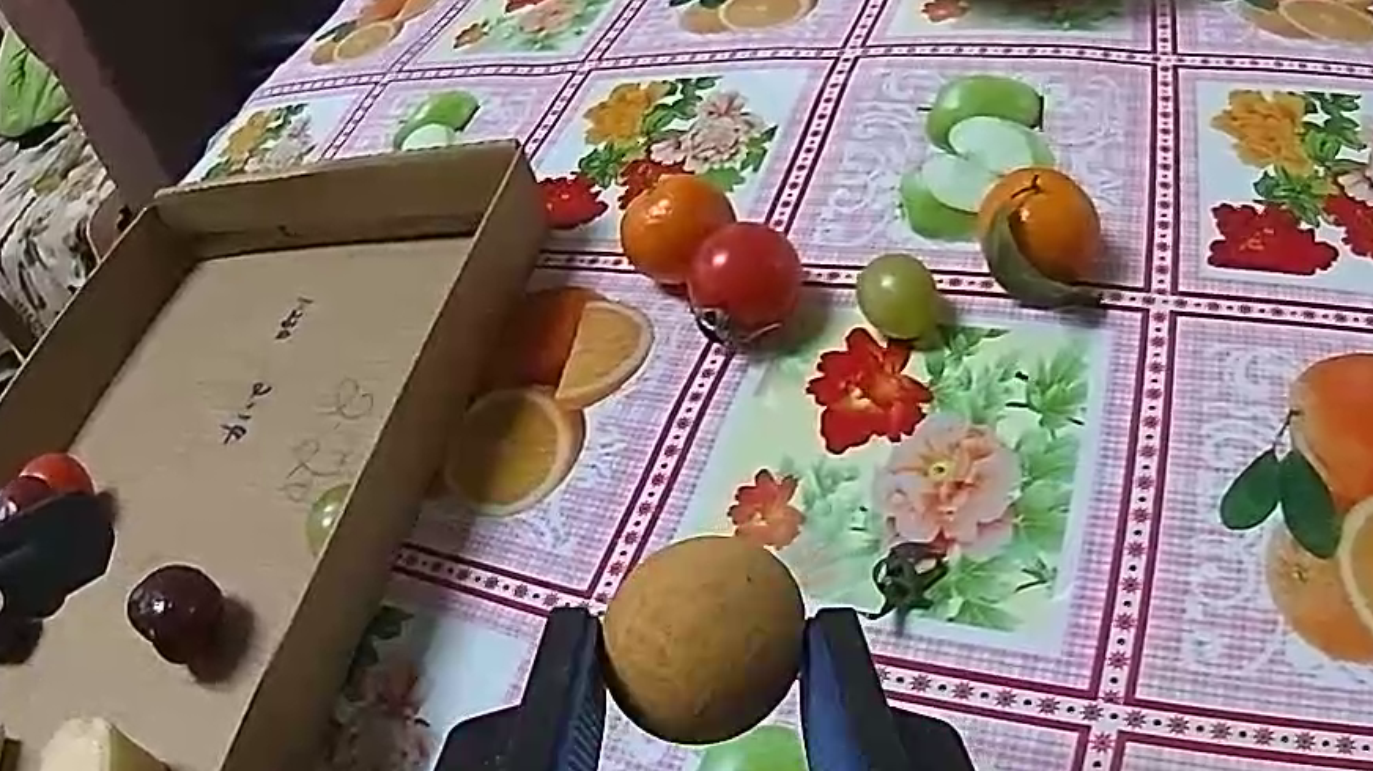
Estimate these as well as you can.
Input: To grasp the red tomato at pixel (743,280), what opening width is needed? Answer in a sentence.
Output: The true width of the red tomato at pixel (743,280) is 3.2 cm.
Input: For the log: distance between the round tan fruit at pixel (699,628) and the red tomato at pixel (743,280)? Answer in a sentence.
Output: The estimated distance from the red tomato at pixel (743,280) to the round tan fruit at pixel (699,628) is 16.4 cm.
